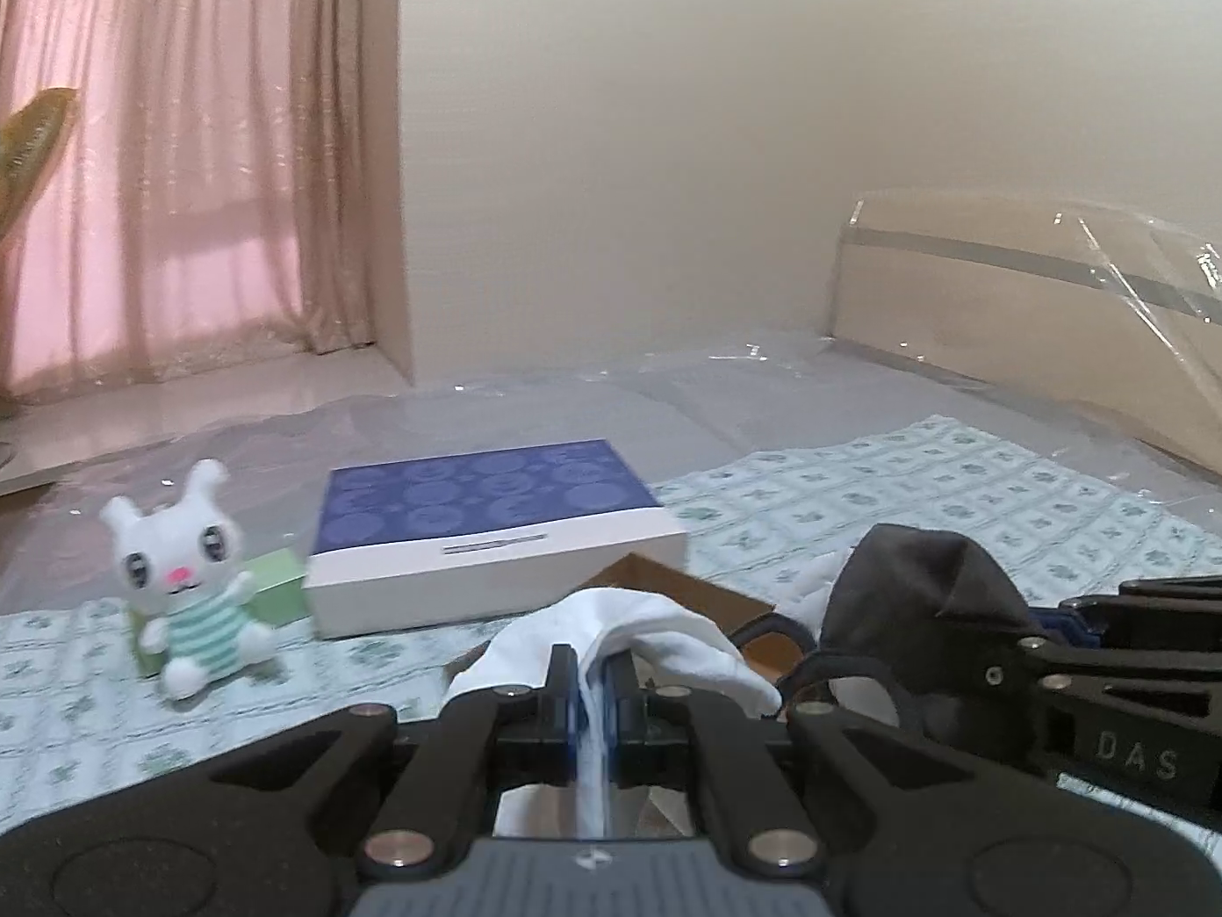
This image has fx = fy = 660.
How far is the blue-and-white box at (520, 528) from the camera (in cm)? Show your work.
Actual span ≈ 35.0 cm
Opposite edges: (310, 557), (664, 509)
Span in pixels = √((664 - 310)² + (557 - 509)²) = 357 px
Distance from the camera = focal length · actual span / span in pixels = 660 · 35.0 / 357 = 64.7 cm
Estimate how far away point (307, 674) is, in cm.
51.4
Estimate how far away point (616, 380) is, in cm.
133.2
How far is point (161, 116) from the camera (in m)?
1.407
